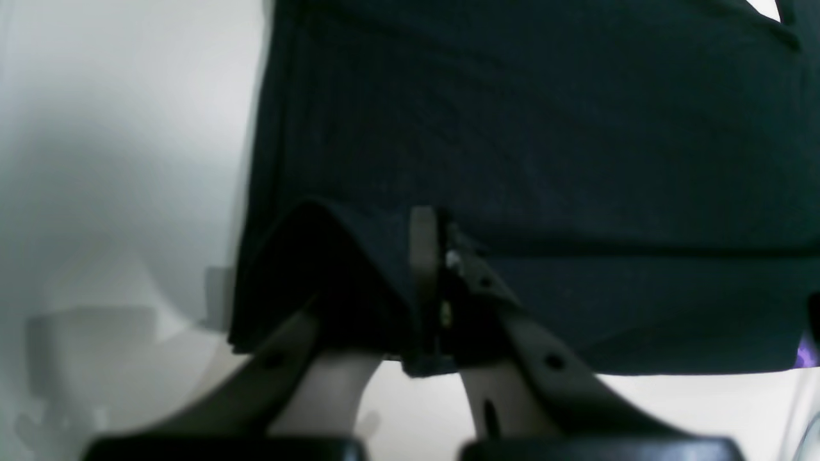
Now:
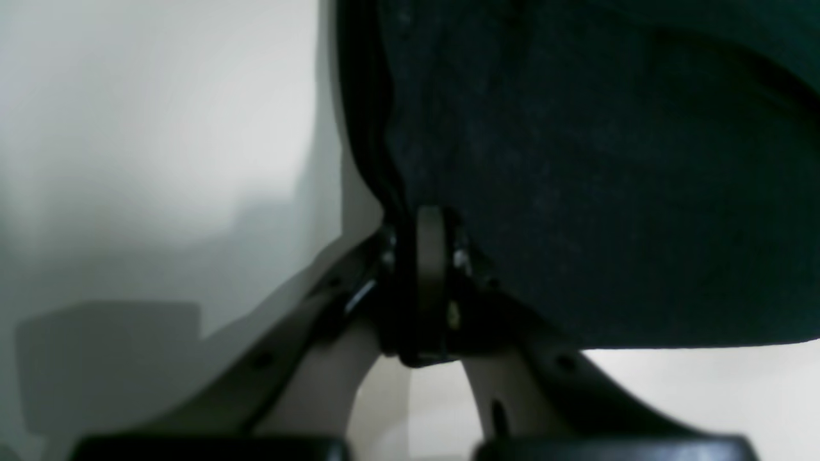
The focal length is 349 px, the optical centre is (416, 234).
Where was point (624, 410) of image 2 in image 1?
on the gripper
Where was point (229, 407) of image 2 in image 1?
on the gripper
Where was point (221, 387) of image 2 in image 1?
on the gripper
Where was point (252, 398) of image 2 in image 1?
on the gripper
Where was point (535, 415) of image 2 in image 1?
on the gripper
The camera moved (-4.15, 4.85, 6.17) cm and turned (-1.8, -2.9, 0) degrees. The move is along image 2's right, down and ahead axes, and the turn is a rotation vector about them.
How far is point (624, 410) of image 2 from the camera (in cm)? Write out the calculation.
Same point in image 1: it moves with the camera, so can't triangulate
Estimated depth ≈ 5.3 cm
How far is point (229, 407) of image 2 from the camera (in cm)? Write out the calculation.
Same point in image 1: it moves with the camera, so can't triangulate
Estimated depth ≈ 5.3 cm
